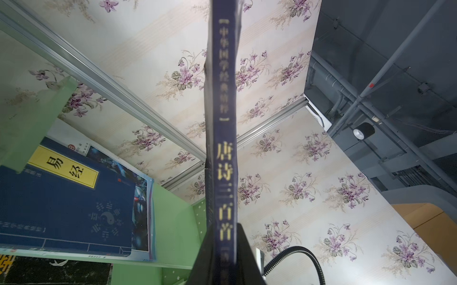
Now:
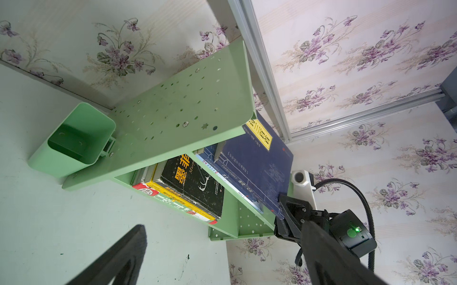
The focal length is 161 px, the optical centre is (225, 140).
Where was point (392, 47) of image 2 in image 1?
[254, 71]
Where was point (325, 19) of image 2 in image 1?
[182, 52]
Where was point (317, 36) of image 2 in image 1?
[183, 66]
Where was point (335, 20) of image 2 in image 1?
[192, 52]
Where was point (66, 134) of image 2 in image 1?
out of view
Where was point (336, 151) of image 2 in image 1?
[251, 161]
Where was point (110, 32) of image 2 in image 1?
out of view
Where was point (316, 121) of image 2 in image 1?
hidden
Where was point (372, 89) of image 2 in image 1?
[259, 104]
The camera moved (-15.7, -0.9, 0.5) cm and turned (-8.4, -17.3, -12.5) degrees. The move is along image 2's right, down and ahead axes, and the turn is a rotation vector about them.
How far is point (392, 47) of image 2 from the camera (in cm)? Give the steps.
Match in image 1: (254, 71)
Lens distortion: small, but non-square pixels can throw off triangulation
Depth ≈ 43.4 cm
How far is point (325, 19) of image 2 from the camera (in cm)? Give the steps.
Match in image 1: (182, 52)
Lens distortion: small, but non-square pixels can throw off triangulation
Depth ≈ 34.8 cm
